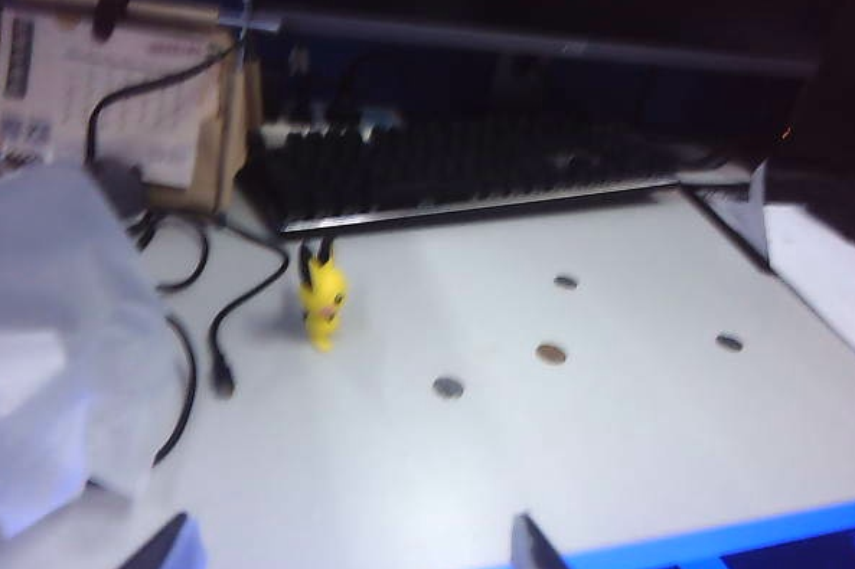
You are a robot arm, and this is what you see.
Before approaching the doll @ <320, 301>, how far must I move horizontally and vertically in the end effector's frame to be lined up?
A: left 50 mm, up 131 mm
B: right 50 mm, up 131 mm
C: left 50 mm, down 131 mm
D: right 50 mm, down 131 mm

C

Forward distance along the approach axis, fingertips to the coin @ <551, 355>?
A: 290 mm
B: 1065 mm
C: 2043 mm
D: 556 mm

A

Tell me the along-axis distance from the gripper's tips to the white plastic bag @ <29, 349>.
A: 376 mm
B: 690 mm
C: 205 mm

C

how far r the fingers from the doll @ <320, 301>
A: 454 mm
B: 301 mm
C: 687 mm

B

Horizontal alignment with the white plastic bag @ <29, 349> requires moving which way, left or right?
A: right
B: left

B

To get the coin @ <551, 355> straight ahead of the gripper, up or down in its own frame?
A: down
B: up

A

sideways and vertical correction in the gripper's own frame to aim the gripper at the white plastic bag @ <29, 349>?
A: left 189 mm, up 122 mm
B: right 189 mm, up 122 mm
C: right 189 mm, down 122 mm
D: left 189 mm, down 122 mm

D

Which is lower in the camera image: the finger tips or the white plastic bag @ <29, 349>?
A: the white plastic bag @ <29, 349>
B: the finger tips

B

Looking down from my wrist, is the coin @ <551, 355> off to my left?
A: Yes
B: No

B

